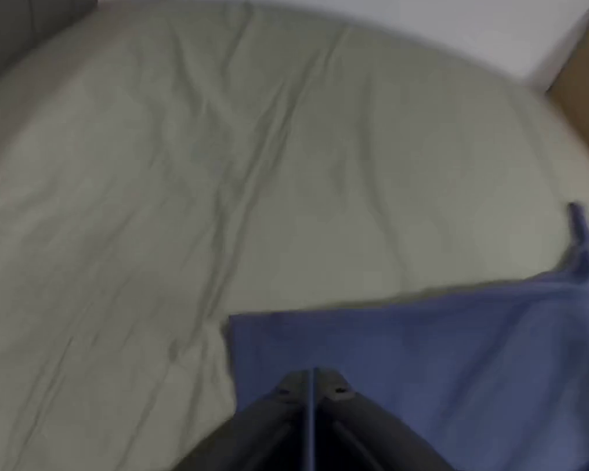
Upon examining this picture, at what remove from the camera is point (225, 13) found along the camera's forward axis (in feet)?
2.039

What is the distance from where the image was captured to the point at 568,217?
439mm

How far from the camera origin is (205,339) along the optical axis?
24.2 centimetres

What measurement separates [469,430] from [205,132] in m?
0.415

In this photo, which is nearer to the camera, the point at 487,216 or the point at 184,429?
the point at 184,429

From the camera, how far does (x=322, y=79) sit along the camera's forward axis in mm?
497

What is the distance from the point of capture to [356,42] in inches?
24.96

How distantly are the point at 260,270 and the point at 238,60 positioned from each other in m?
0.386

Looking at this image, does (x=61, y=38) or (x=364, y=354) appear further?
(x=61, y=38)

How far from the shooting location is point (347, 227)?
0.328m

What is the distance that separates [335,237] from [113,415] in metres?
0.248

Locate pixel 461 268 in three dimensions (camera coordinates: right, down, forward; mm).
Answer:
(180, 36, 326)

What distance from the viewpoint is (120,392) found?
0.205 meters

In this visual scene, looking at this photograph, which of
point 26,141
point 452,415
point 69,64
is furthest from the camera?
point 69,64

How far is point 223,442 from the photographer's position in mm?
68

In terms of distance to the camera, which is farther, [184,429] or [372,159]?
[372,159]

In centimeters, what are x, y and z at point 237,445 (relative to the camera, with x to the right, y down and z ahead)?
(-1.4, 5.0, 6.7)

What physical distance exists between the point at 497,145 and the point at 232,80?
46.2 centimetres

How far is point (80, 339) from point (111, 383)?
44mm

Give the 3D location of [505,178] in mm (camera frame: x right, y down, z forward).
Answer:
(332, -90, 448)

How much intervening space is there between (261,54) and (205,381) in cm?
51.2

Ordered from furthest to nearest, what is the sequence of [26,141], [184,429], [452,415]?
[26,141] > [452,415] > [184,429]

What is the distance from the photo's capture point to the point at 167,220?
0.296m
